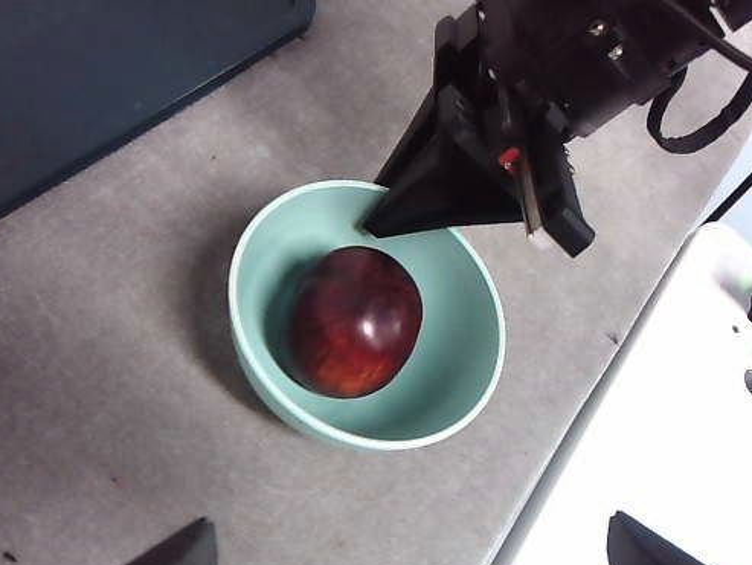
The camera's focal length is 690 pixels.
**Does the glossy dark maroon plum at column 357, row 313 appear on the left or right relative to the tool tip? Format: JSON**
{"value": "left"}

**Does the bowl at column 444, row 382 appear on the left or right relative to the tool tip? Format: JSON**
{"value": "right"}

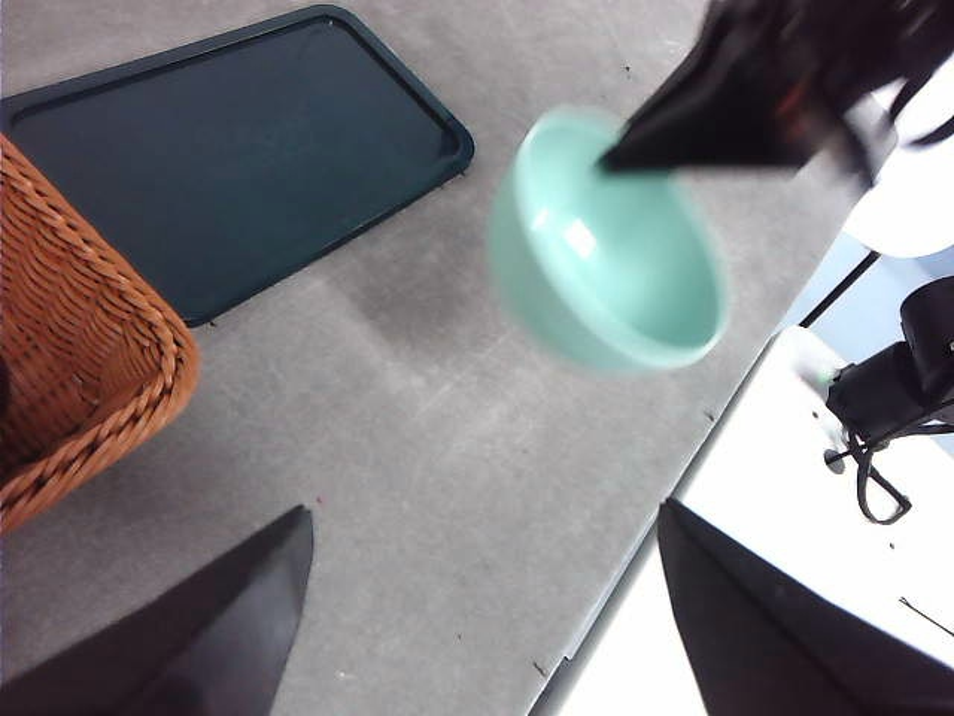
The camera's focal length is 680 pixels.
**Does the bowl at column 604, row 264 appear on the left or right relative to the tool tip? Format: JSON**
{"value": "right"}

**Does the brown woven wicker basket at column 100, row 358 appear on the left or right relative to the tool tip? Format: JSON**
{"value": "left"}

